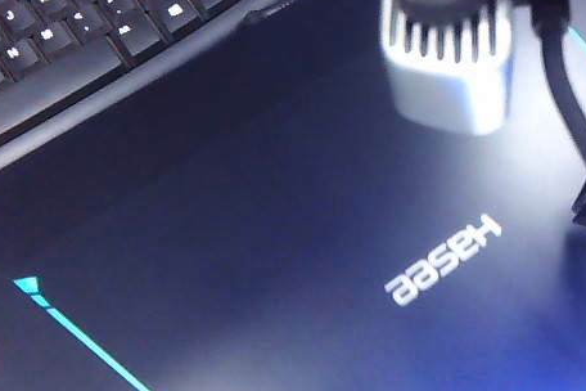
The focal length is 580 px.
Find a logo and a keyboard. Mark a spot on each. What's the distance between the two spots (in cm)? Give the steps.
Logo: at (461, 245), depth: about 25.3 cm
Keyboard: at (45, 13), depth: about 30.8 cm
Gap in the image plane: about 23.8 cm
Depth gap = 30.8 - 25.3 = 5.5 cm
Distance = sqrt(gap in the image plane^2 + depth gap^2) = sqrt(23.8^2 + 5.5^2) = 24.4 cm
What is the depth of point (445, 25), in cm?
10.9
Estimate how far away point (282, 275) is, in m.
0.249
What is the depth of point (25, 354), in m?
0.238
